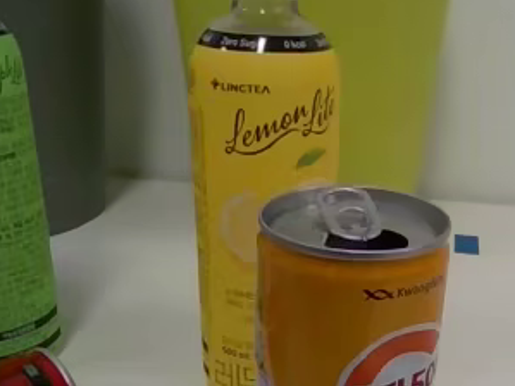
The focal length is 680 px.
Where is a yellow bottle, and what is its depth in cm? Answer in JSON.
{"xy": [262, 97], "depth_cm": 25.6}
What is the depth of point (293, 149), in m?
0.27
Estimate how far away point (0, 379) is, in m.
0.24
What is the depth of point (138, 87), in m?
0.59
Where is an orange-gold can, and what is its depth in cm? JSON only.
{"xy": [348, 307], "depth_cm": 16.4}
